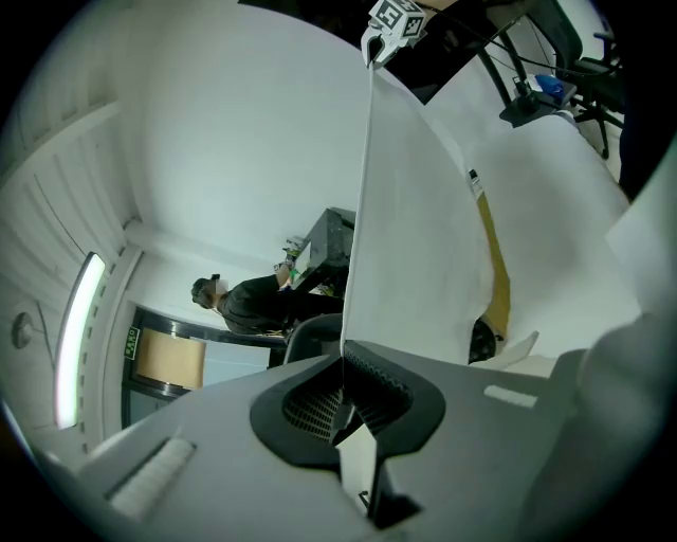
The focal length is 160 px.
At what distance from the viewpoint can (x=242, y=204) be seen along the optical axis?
1.159 meters

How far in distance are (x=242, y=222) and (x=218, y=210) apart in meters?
0.248

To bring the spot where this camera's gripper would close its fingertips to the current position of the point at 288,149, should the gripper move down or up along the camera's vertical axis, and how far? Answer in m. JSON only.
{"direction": "up", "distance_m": 0.795}

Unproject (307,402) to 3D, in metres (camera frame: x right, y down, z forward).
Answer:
(-0.018, 0.072, 0.068)

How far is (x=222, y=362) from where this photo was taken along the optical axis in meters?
1.507

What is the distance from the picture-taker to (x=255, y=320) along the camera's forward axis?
95.9 cm

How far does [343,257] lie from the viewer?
3.554 ft

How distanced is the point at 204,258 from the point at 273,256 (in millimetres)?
772

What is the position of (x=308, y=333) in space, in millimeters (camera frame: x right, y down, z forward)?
(-75, 154, 341)

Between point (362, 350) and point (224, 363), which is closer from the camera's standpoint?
point (362, 350)

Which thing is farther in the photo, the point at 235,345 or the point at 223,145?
the point at 235,345

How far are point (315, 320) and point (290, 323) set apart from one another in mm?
832

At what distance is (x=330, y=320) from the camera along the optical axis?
0.381 meters

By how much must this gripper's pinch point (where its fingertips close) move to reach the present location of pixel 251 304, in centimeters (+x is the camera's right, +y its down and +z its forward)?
(-58.7, 19.2, 82.0)

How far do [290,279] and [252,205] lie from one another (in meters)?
0.808

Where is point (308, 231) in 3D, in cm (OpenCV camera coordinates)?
(-31.7, -33.5, 148.9)

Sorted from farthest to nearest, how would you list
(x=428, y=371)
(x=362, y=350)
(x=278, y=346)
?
(x=278, y=346)
(x=362, y=350)
(x=428, y=371)

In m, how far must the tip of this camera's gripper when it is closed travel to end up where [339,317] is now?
0.292

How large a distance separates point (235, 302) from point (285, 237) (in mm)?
835

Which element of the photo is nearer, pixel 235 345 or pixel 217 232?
pixel 217 232

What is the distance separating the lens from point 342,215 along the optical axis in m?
1.355

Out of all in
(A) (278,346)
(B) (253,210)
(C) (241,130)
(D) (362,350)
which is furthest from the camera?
(A) (278,346)

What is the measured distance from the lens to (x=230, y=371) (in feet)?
4.950

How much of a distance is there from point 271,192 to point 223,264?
3.331ft

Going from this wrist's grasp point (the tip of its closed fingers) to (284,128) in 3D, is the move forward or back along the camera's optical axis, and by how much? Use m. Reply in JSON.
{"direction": "forward", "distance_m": 0.631}

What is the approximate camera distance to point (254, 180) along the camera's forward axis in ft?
3.279

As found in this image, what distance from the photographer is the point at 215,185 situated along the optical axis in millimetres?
969
